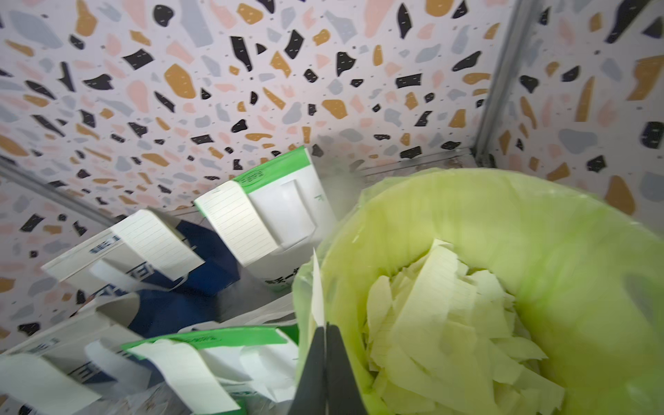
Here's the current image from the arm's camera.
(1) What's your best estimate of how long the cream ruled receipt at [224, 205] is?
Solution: 133 millimetres
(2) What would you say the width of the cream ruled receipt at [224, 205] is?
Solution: 70 millimetres
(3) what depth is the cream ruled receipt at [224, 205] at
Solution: 376 millimetres
